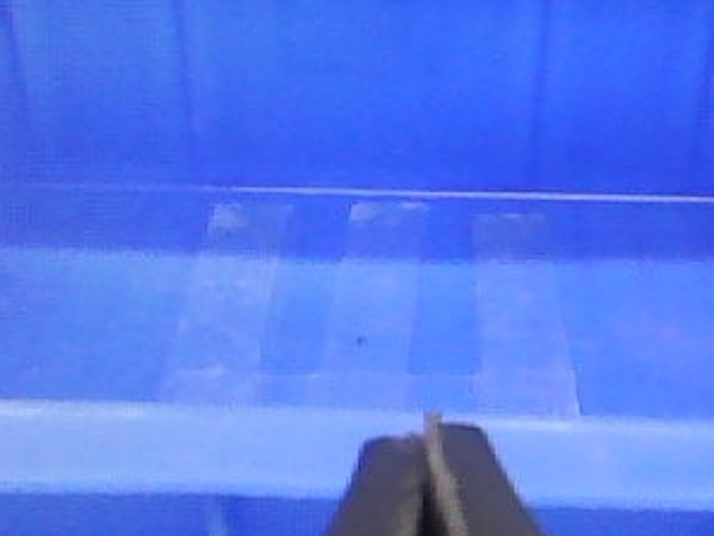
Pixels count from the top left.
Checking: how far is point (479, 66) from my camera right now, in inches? It's roughly 17.5 in from the lens.
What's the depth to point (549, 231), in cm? It's about 45.7 cm away.
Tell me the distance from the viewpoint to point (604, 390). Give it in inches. It's 15.2 in away.
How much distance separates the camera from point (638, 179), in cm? Roughly 46.9 cm from the viewpoint.
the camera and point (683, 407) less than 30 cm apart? No.
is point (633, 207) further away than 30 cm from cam Yes.
